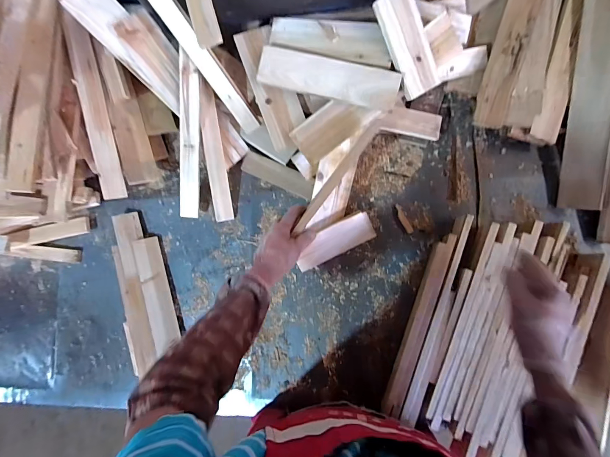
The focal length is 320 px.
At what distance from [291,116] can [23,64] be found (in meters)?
0.578

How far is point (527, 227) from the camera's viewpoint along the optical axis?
0.604 metres

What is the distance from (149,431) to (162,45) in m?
0.683

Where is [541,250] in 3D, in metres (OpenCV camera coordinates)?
(0.443, 0.041, 0.596)

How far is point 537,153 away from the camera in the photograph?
0.674m

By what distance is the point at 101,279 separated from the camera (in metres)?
0.820

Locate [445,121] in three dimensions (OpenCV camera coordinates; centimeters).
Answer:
(31.3, -23.8, 71.2)

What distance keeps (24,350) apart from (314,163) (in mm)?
893

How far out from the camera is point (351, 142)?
2.149ft

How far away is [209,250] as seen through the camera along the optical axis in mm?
777

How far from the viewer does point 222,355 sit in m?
0.443

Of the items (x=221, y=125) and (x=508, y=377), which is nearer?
(x=508, y=377)

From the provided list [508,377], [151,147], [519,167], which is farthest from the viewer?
[151,147]

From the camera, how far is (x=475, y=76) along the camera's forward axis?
2.194 ft

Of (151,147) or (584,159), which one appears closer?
(584,159)

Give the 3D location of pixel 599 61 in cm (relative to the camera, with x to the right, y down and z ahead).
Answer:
(55.7, -31.6, 60.2)

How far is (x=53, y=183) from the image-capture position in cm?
74.2

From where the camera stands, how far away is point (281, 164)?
74.7 centimetres

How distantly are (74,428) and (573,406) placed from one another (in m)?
1.946

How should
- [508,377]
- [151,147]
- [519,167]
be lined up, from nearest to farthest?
[508,377] < [519,167] < [151,147]

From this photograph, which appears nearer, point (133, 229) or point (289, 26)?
point (289, 26)

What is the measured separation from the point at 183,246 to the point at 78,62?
470 mm

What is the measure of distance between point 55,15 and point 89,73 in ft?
0.419
